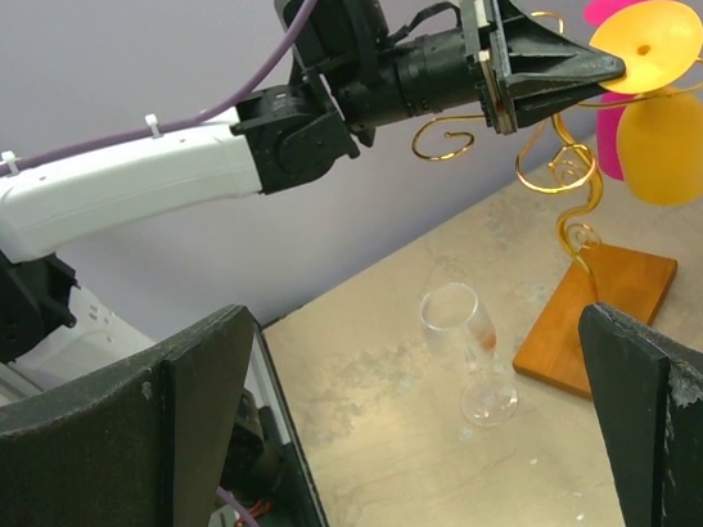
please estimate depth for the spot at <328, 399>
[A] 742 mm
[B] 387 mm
A
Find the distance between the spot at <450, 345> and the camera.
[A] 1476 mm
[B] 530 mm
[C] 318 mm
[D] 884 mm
B
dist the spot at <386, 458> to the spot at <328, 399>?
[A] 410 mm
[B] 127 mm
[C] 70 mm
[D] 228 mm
B
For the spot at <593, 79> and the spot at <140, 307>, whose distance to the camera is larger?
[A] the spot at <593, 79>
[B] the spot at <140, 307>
B
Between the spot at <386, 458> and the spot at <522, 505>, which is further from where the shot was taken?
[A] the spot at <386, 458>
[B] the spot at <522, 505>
A
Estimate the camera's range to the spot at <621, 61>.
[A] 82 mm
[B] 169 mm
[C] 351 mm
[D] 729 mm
C
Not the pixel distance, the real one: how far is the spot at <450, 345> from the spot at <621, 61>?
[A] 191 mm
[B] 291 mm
B
